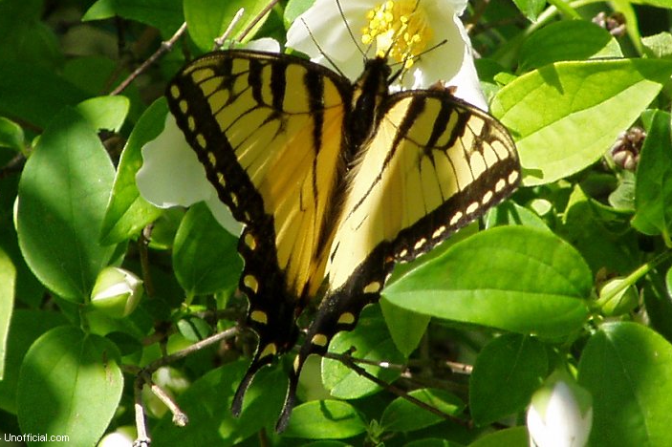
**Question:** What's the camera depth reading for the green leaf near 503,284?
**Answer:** 0.31 meters

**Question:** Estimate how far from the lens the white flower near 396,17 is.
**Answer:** 0.37 meters

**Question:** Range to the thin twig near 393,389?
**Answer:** 0.35 meters

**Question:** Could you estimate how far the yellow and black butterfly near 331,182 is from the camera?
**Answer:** 0.35 meters

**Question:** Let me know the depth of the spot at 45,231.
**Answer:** 0.34 meters

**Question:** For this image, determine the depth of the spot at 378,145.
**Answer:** 0.35 meters

